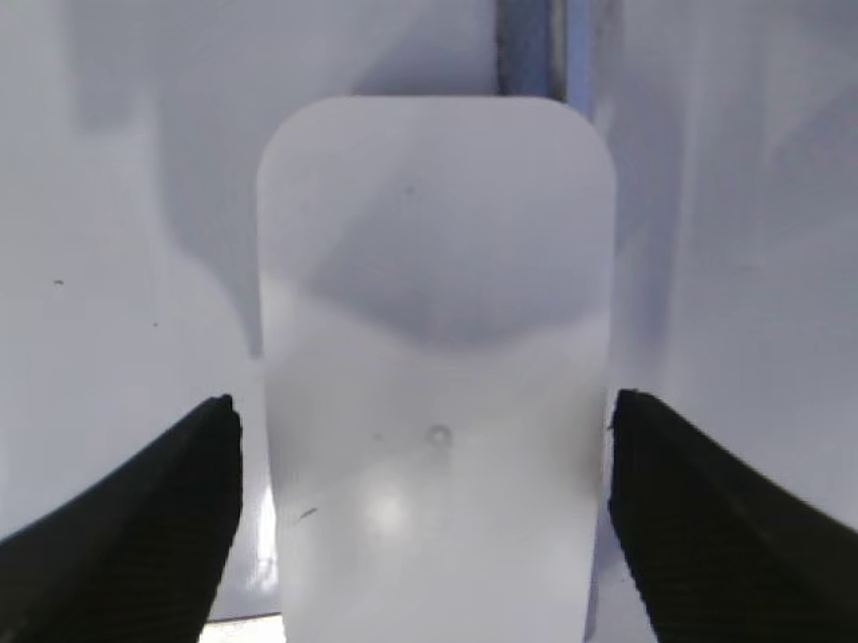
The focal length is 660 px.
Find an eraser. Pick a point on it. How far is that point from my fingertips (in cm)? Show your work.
Where the fingertips would meet: pixel (425, 434), depth ≈ 12.1 cm
Eraser: pixel (435, 347), depth ≈ 11.7 cm
Ahead = object depth - fingertip depth = 11.7 - 12.1 = -0.4 cm
Right of the fingertips ≈ 0.2 cm
Down from the fingertips ≈ -1.6 cm
Straight-line distance = sqrt(ahead^2 + right^2 + down^2) = sqrt((-0.4)^2 + 0.2^2 + (-1.6)^2) = 1.7 cm
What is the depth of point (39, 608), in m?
0.061
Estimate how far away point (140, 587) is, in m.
0.081
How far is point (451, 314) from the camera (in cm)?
11.7
